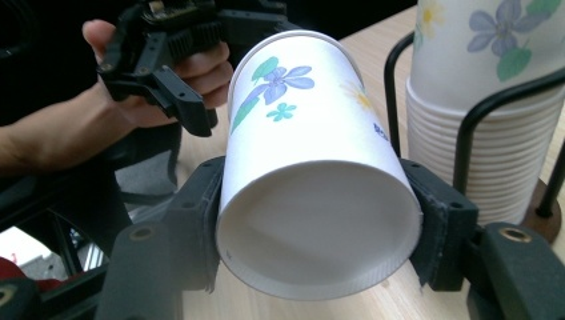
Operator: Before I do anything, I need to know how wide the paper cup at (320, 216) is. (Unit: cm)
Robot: 4.1 cm
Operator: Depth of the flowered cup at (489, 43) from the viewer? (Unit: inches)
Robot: 4.6 in
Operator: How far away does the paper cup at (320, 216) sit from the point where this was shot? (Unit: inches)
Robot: 2.5 in
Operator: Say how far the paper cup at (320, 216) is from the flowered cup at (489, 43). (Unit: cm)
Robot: 11.1 cm
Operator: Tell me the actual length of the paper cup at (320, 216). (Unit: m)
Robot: 0.085 m
